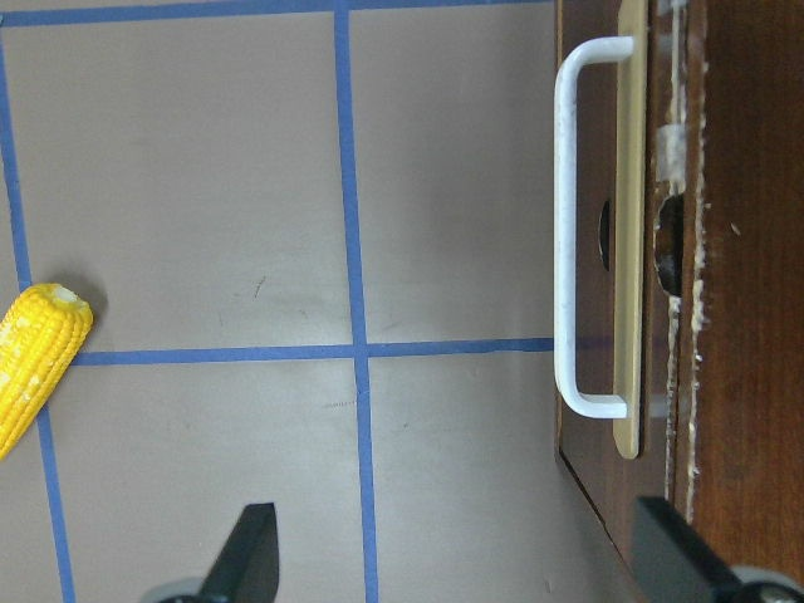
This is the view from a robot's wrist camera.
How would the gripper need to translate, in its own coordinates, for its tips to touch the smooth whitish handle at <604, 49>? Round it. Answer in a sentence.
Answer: The move that takes the tool tip to the smooth whitish handle at <604, 49>, in its own frame, is 7 centimetres to the right, 15 centimetres up and 10 centimetres forward.
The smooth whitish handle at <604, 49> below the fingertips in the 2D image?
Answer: No.
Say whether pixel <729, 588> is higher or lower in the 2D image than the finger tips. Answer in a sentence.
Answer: Pixel <729, 588> is lower in the 2D image.
